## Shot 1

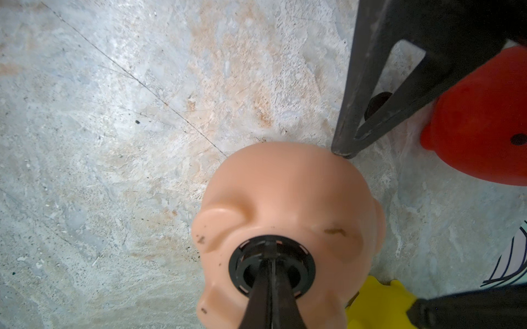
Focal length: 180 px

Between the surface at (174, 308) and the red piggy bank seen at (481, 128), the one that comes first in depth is the red piggy bank seen at (481, 128).
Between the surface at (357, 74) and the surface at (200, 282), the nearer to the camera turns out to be the surface at (357, 74).
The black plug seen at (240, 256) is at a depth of 9 centimetres.
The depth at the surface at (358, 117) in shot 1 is 9 centimetres.
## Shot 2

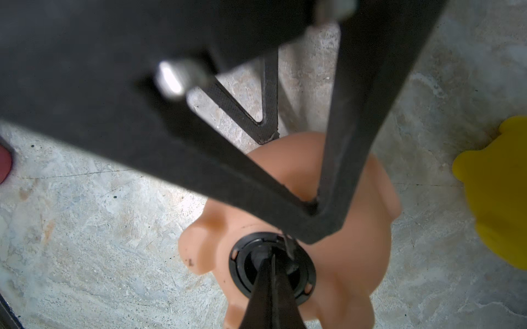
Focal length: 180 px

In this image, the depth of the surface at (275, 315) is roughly 6 centimetres.
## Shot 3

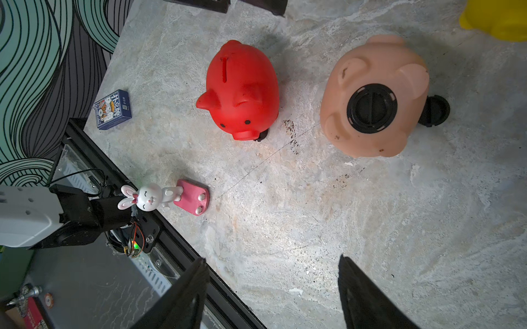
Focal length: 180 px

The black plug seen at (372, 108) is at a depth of 18 centimetres.
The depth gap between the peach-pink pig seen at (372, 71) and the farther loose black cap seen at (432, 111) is 6 centimetres.
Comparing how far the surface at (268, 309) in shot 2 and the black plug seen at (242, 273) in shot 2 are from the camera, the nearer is the surface at (268, 309) in shot 2.
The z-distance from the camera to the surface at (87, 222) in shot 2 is 20 centimetres.
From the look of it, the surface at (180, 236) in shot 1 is 18 centimetres from the camera.
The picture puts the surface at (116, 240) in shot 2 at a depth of 20 centimetres.
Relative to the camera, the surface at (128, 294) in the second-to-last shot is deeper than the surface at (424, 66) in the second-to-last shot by 4 centimetres.
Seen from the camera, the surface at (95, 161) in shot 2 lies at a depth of 19 centimetres.
